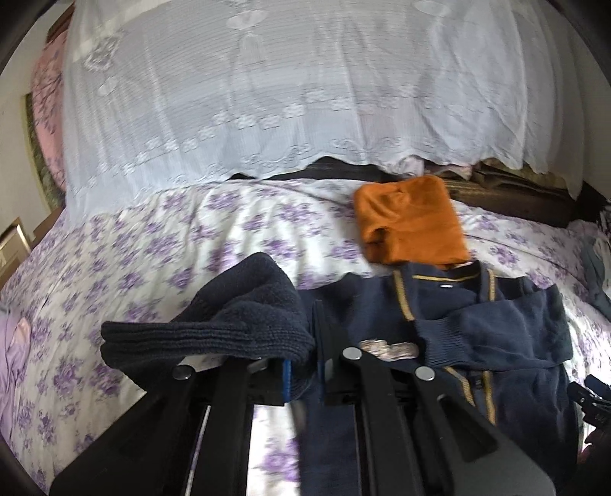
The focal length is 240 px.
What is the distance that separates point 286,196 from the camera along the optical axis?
446 millimetres

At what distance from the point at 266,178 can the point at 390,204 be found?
1.114 ft

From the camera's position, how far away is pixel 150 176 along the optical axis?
54.3cm

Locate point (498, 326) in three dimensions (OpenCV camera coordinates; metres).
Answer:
(0.231, 0.089, 0.194)

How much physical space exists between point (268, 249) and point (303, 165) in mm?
314

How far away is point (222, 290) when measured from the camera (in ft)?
0.472

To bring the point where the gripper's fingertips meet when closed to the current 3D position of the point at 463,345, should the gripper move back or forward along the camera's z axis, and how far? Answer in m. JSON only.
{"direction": "forward", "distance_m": 0.059}

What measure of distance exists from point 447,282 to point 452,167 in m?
0.374

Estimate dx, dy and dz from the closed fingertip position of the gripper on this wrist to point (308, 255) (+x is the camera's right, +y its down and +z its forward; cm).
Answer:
(0.8, -2.9, 20.0)

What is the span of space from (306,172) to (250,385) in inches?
22.06

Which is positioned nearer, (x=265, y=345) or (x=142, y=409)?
(x=142, y=409)

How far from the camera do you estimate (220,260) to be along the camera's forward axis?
1.046ft

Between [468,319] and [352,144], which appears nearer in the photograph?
[468,319]

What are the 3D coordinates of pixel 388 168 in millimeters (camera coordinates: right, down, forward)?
(208, -203, 525)

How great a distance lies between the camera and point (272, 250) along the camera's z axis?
33.2cm

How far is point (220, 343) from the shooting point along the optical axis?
0.066 m

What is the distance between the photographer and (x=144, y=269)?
315 millimetres

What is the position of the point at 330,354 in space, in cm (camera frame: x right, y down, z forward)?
(1.0, 3.6, 7.6)

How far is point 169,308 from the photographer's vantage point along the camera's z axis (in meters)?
0.255

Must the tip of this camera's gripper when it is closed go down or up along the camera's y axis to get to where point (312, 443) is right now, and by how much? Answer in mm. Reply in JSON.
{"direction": "down", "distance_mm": 119}

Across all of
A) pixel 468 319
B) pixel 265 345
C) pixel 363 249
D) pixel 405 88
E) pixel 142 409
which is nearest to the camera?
pixel 142 409

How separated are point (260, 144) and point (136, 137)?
371mm

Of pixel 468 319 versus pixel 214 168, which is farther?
pixel 214 168

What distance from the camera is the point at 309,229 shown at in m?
0.380

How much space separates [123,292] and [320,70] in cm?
58.0

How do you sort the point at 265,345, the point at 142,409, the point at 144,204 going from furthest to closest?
the point at 144,204 → the point at 265,345 → the point at 142,409

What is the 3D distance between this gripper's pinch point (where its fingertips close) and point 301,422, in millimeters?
115
